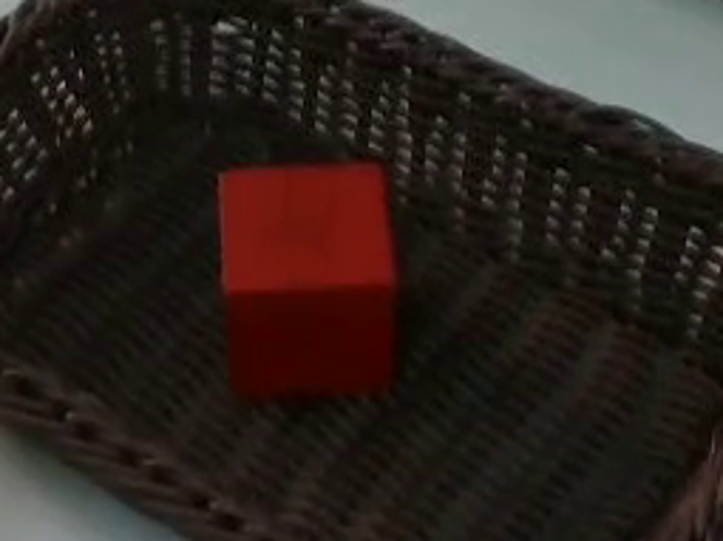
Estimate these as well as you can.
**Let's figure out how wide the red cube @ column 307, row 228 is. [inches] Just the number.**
1.9

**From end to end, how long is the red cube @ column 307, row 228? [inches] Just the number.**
2.7

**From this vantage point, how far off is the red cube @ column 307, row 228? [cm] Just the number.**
49.8

